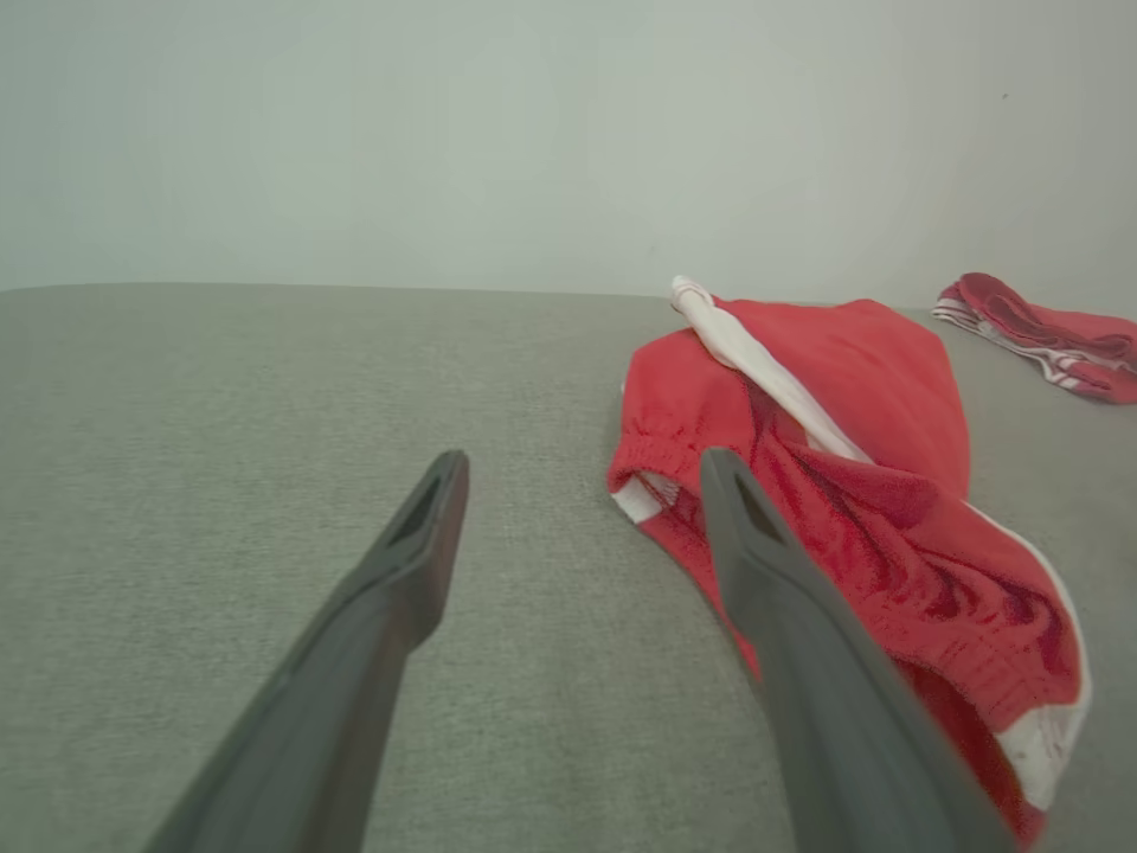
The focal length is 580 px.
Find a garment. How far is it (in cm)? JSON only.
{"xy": [801, 386], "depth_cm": 27.0}
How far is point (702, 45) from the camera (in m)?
0.548
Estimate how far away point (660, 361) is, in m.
0.283
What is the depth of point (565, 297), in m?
0.452
